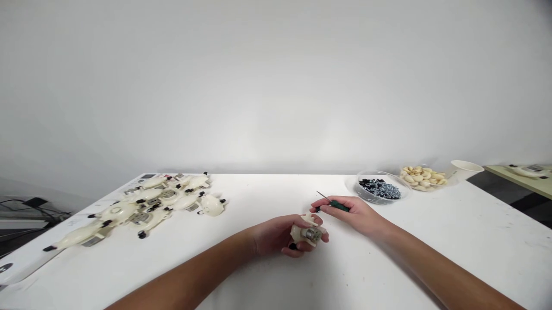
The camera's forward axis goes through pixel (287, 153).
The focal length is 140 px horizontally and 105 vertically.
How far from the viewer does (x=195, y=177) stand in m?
0.459

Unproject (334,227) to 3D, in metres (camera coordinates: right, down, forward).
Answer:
(0.114, 0.240, 0.329)

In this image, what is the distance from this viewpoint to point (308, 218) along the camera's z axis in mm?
280

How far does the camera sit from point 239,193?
427 mm

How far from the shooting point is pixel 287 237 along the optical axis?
0.273 m

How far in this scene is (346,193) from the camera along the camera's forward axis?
0.423 metres

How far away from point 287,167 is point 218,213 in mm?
319

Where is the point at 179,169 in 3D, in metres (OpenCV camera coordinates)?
(-0.495, 0.099, 0.622)

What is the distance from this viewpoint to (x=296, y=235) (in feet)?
0.836

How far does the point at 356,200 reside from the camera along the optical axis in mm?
279

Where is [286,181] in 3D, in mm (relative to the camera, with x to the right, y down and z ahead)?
(-4, 129, 469)

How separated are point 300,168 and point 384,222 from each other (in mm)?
372

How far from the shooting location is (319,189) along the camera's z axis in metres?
0.440

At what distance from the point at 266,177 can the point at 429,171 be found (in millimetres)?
545

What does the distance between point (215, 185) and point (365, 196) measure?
1.578 feet

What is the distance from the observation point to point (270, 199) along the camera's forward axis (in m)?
0.402

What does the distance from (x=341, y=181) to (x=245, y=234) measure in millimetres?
355
